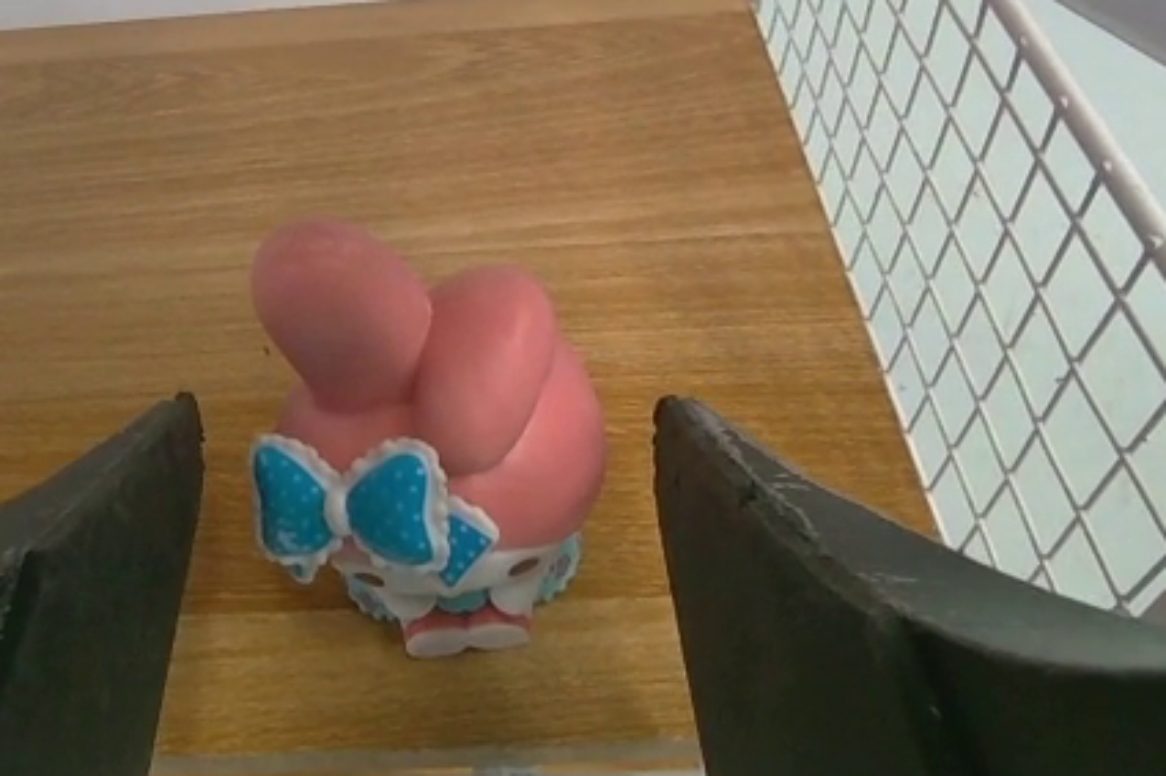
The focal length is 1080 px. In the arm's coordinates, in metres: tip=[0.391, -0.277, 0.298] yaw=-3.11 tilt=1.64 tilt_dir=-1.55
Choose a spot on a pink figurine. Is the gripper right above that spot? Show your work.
Pink figurine: pixel (432, 462)
Going straight down, the gripper lands at: (423, 426)
Error right in the picture ~ 0.002 m
Error up in the picture ~ -0.020 m
Picture right, in the arm's axes = (cos(yaw), sin(yaw)) = (cos(-3.11), sin(-3.11)) = (-1.000, -0.032)
Picture up, in the arm's axes = (-sin(yaw), cos(yaw)) = (0.032, -1.000)
Move = error right * picture right + error up * picture up = 0.002 * (-1.000, -0.032) + (-0.020) * (0.032, -1.000) = (-0.003, 0.020) m
Goal = tip + move = (0.391, -0.277) + (-0.003, 0.020) = (0.388, -0.257) m
Distance to move = sqrt((-0.003)**2 + 0.020**2) = 0.02022 m
Lined up (within 0.02 m)? 0.02022 >= 0.02, so no
